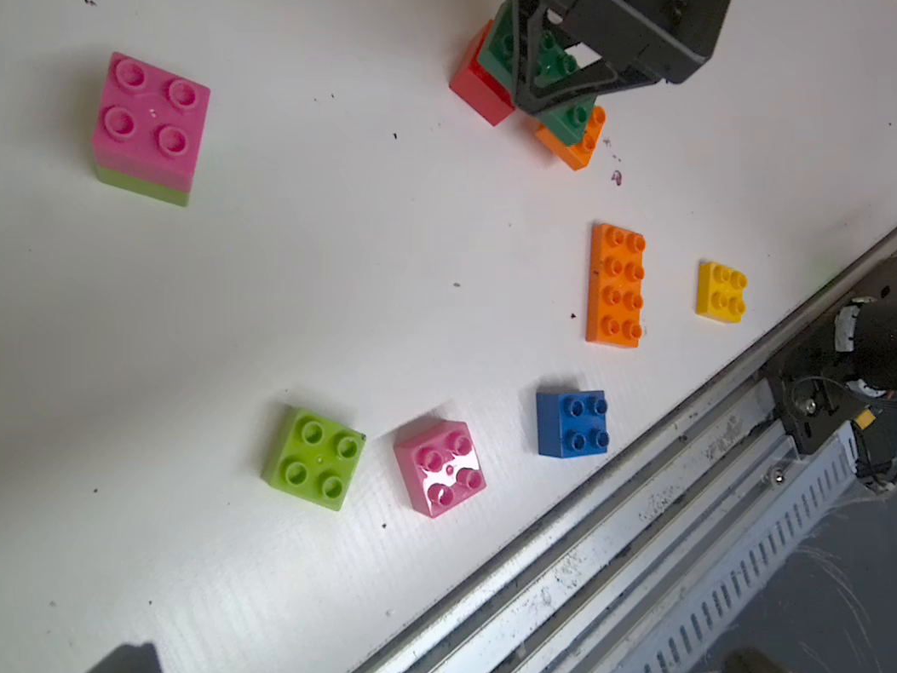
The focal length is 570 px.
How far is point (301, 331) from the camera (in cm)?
24.9
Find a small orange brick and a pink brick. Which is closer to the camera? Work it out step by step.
Small orange brick: at (620, 245), depth ≈ 32.2 cm
Pink brick: at (154, 107), depth ≈ 19.4 cm
Depths: 19.4 < 32.2
Closer to the camera: pink brick
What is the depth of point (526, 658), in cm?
29.1
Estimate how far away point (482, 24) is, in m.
0.300
